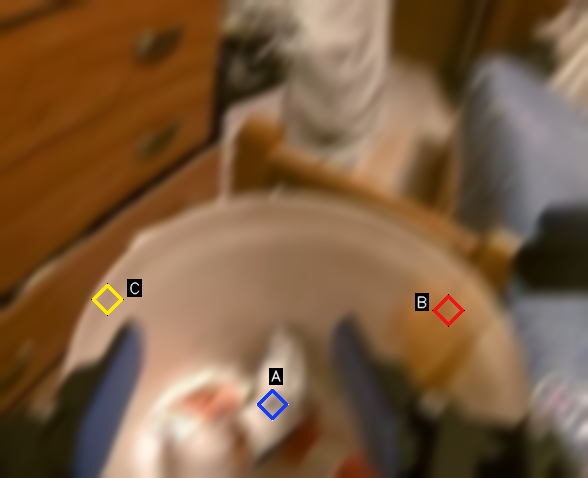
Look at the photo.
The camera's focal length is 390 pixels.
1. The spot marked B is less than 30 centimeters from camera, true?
yes
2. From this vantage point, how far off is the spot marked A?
24.7 centimeters
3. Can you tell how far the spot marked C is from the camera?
16.2 centimeters
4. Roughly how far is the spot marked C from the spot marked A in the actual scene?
14.0 centimeters
